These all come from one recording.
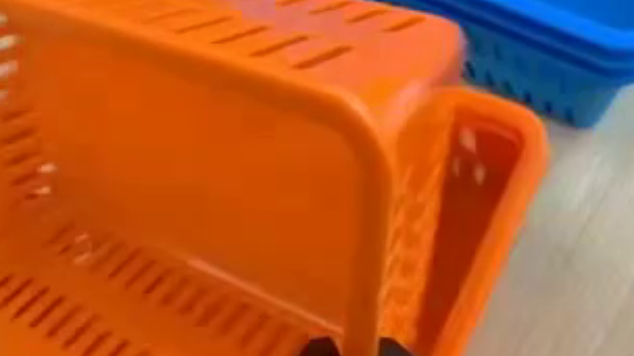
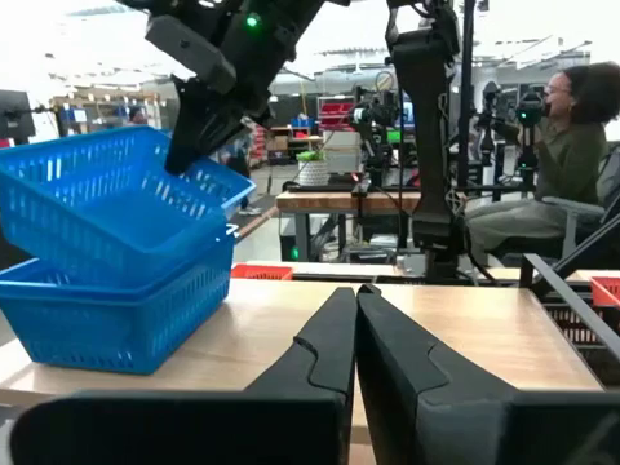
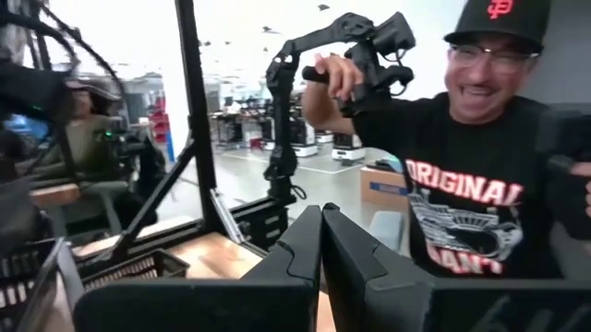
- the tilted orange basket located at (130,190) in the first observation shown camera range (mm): 187
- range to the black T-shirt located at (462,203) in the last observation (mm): 600
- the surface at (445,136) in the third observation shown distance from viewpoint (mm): 601
